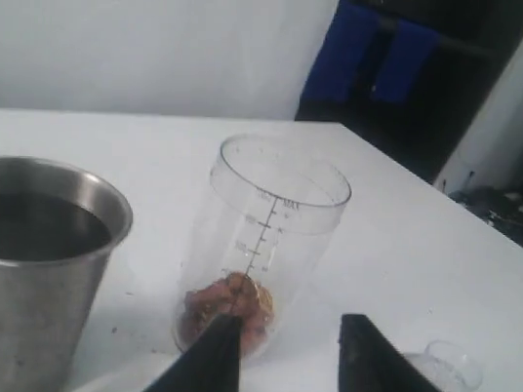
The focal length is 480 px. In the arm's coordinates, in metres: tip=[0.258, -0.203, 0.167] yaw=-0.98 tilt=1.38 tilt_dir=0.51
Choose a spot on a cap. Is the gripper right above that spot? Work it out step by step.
Cap: at (442, 366)
Where the gripper would land: below the picture
Offset right in the picture ~ 0.157 m
Offset up in the picture ~ 0.133 m
Picture right, in the arm's axes = (cos(yaw), sin(yaw)) = (cos(-0.98), sin(-0.98)) = (0.557, -0.830)
Picture up, in the arm's axes = (-sin(yaw), cos(yaw)) = (0.830, 0.557)
Move = offset right * picture right + offset up * picture up = 0.157 * (0.557, -0.830) + 0.133 * (0.830, 0.557) = (0.198, -0.056) m
New position = tip + move = (0.258, -0.203) + (0.198, -0.056) = (0.456, -0.259) m
Length of the move = sqrt(0.198**2 + (-0.056)**2) = 0.206 m
Lined up (within 0.02 m)? 0.206 >= 0.02, so no
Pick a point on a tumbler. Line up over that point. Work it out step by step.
Tumbler: at (35, 278)
Where the gripper would land: below the picture
Offset right in the picture ~ -0.084 m
Offset up in the picture ~ 0.073 m
Picture right, in the arm's axes = (cos(yaw), sin(yaw)) = (cos(-0.98), sin(-0.98)) = (0.557, -0.830)
Picture up, in the arm's axes = (-sin(yaw), cos(yaw)) = (0.830, 0.557)
Move = offset right * picture right + offset up * picture up = -0.084 * (0.557, -0.830) + 0.073 * (0.830, 0.557) = (0.014, 0.110) m
New position = tip + move = (0.258, -0.203) + (0.014, 0.110) = (0.272, -0.093) m
Length of the move = sqrt(0.014**2 + 0.110**2) = 0.111 m
Lined up before the move (within 0.02 m)? 0.111 >= 0.02, so no
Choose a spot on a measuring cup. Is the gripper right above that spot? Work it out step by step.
Measuring cup: at (269, 235)
Where the gripper would land: below the picture
Offset right in the picture ~ 0.016 m
Offset up in the picture ~ 0.144 m
Picture right, in the arm's axes = (cos(yaw), sin(yaw)) = (cos(-0.98), sin(-0.98)) = (0.557, -0.830)
Picture up, in the arm's axes = (-sin(yaw), cos(yaw)) = (0.830, 0.557)
Move = offset right * picture right + offset up * picture up = 0.016 * (0.557, -0.830) + 0.144 * (0.830, 0.557) = (0.128, 0.067) m
New position = tip + move = (0.258, -0.203) + (0.128, 0.067) = (0.386, -0.136) m
Length of the move = sqrt(0.128**2 + 0.067**2) = 0.144 m
Lined up (within 0.02 m)? 0.144 >= 0.02, so no
